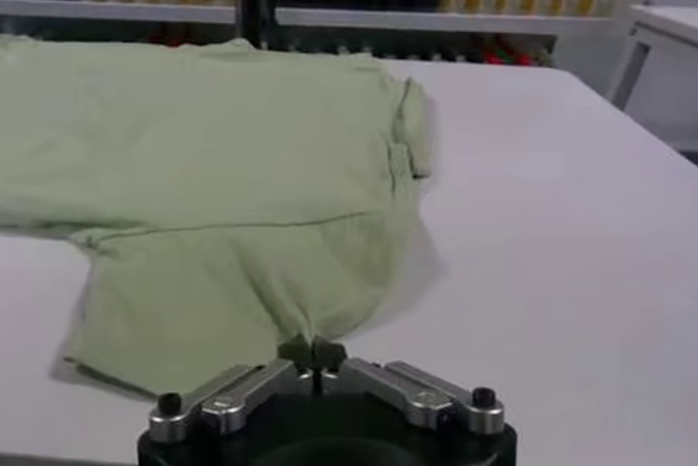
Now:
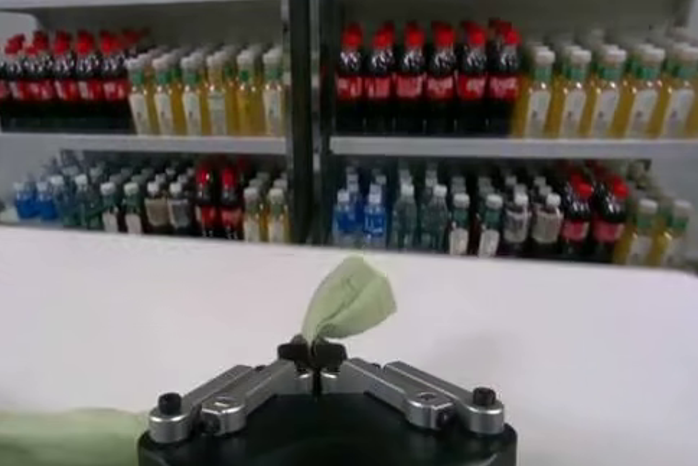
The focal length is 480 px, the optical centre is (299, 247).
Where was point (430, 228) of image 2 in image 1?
hidden
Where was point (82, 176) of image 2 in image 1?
hidden
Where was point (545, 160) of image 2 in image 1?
[466, 41]
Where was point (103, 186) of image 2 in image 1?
hidden
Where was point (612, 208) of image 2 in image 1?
hidden
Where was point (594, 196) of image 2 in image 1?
hidden
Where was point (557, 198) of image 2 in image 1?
hidden
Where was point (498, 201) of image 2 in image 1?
hidden
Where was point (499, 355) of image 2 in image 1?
[423, 102]
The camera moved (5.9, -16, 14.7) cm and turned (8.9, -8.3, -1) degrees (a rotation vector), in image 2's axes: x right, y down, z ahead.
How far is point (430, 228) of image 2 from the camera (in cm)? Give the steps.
Match in image 1: hidden, so can't triangulate
Depth by eye ≈ 125.2 cm
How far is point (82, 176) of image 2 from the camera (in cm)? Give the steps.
Match in image 1: hidden, so can't triangulate
Depth by eye ≈ 140.5 cm
